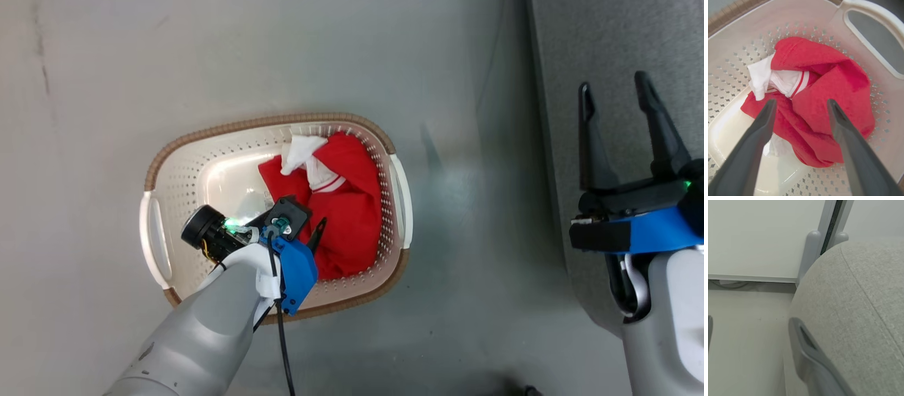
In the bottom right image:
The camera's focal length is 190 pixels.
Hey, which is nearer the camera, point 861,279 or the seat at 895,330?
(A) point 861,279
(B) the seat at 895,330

B

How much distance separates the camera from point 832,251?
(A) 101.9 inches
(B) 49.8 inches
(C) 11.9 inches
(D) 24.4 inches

C

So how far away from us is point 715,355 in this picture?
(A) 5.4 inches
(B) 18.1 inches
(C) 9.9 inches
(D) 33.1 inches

B

